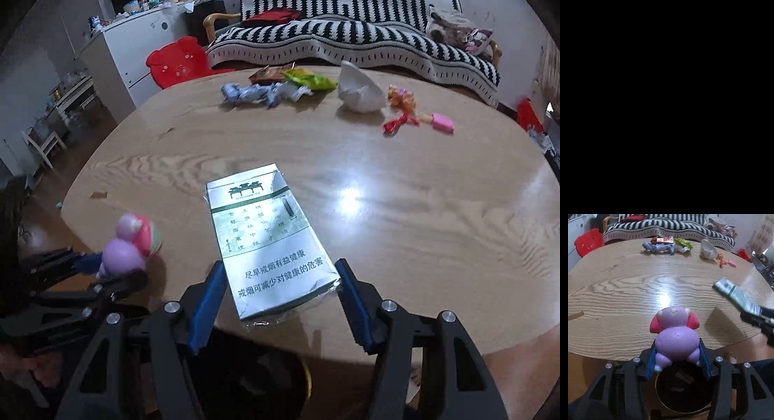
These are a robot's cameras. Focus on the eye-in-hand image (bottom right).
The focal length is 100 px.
From this vantage point, how far off is the white crumpled paper cup at <708, 249>? A rough figure will do. Tell me briefly. Answer: Close to 275 millimeters.
Please tell me the depth of the small doll at <720, 256> as seen from the camera. A rough figure will do. Tell me briefly. Answer: Somewhere near 328 millimeters.
When you look at this picture and think about how far things are from the camera, which would you say is nearer, the crumpled blue-white wrapper at <657, 248> or the pink popsicle toy at <732, 264>? Tell me briefly. Answer: the crumpled blue-white wrapper
Estimate how far from the lens the red-brown packet at <662, 240> is. A rough figure will do. Answer in a sentence. Answer: The camera is 311 millimeters from the red-brown packet at <662, 240>.
How far from the camera would you say the wooden table at <621, 290> is? A rough figure will do. Answer in a sentence. Answer: I'd estimate 188 millimeters.
What distance separates the green wrapper at <683, 243> from the camera? A rough figure will do. Tell me briefly. Answer: Looks like 279 millimeters.
